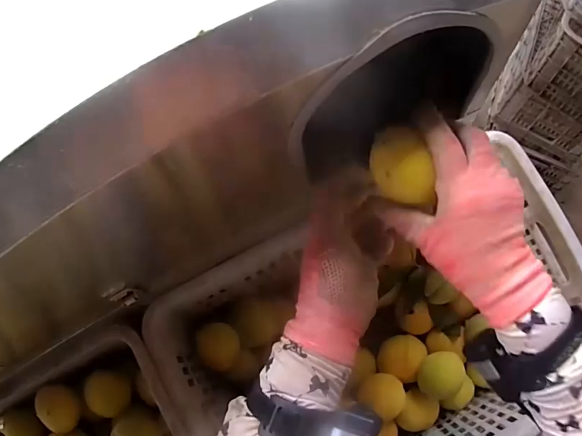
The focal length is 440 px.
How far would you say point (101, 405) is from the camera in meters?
0.531

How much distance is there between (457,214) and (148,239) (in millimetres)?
388

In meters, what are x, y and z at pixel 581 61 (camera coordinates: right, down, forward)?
(0.723, -0.424, 0.903)

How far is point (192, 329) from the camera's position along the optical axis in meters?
0.621

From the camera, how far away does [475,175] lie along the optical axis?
292 mm

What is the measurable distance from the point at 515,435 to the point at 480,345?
19.2 cm

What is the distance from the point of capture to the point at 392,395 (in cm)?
61.8

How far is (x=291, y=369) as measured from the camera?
0.329 metres

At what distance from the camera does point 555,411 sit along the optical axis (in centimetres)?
27.5

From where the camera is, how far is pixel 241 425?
32.0 centimetres

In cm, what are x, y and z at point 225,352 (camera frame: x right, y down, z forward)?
(-9.4, 18.8, 59.9)

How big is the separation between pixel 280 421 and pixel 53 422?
1.337ft

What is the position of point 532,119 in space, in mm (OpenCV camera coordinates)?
(822, -361, 1339)

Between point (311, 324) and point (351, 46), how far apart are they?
0.678 ft

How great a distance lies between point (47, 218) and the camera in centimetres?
24.7

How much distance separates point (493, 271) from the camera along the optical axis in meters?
0.291
